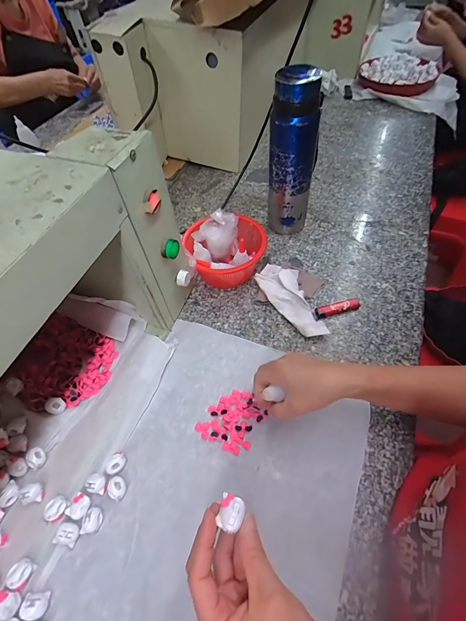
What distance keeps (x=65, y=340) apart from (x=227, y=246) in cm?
31.5

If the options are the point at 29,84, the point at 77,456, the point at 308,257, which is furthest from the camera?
the point at 29,84

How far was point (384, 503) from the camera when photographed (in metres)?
0.37

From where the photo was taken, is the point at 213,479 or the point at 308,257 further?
the point at 308,257

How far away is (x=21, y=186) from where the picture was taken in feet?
0.94

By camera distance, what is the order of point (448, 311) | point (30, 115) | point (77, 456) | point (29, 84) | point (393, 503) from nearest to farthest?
point (393, 503), point (77, 456), point (448, 311), point (29, 84), point (30, 115)

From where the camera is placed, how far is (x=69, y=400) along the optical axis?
44.1cm

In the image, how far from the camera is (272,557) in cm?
34.8

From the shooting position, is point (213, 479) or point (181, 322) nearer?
point (213, 479)

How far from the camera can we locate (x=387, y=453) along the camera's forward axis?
1.309 ft

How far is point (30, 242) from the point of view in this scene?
9.73 inches

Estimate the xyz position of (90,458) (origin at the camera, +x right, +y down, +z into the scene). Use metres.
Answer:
(-0.187, 0.195, 0.408)

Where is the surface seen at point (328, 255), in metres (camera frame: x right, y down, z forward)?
(0.188, -0.107, 0.608)

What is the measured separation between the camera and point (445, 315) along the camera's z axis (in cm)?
73.6

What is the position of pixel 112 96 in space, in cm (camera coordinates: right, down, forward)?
(-25.8, -46.0, 66.6)

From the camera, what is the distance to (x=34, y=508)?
37.4cm

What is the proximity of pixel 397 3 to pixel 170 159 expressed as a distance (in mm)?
1225

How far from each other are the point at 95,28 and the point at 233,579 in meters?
0.86

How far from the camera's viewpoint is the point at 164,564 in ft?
1.15

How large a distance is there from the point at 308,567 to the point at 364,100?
3.802 feet

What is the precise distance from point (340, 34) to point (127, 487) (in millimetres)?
1315

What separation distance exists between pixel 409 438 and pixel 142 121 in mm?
793
